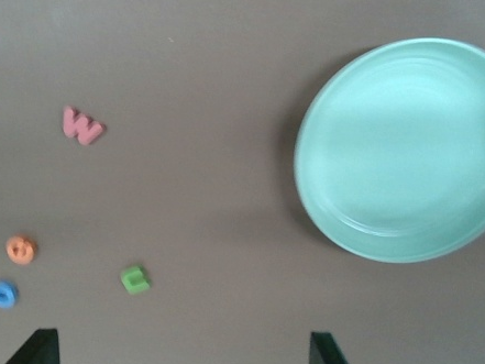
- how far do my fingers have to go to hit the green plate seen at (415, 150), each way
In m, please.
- right: 0.193 metres / up: 0.067 metres / forward: 0.228 metres
